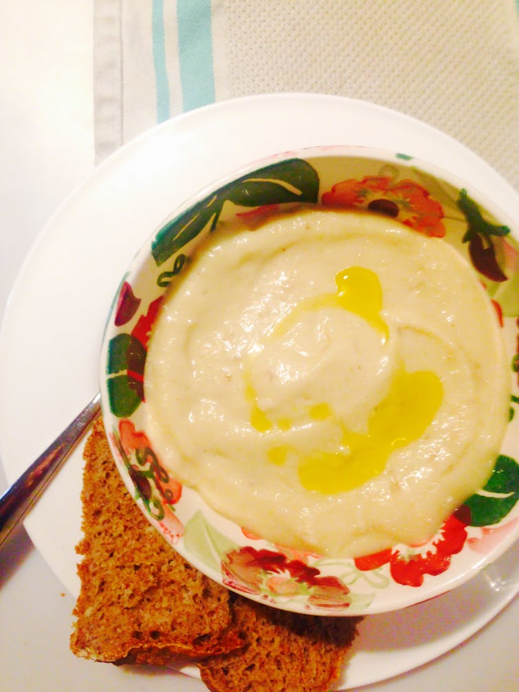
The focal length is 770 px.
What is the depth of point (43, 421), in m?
0.273
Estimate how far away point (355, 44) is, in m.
0.314
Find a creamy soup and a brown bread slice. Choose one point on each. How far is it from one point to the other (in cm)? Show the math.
Creamy soup: pixel (327, 381), depth ≈ 26.1 cm
Brown bread slice: pixel (138, 581), depth ≈ 28.9 cm
Gap in the image plane ≈ 10.2 cm
Depth gap = 28.9 - 26.1 = 2.8 cm
Straight-line distance = sqrt(gap in the image plane^2 + depth gap^2) = sqrt(10.2^2 + 2.8^2) = 10.6 cm
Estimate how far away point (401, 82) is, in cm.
31.4
